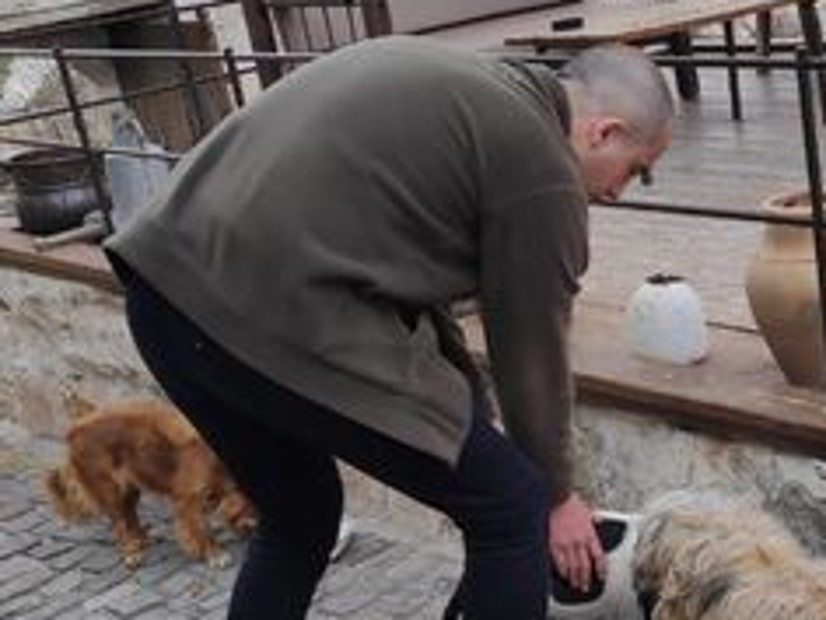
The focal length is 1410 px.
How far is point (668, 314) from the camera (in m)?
3.527
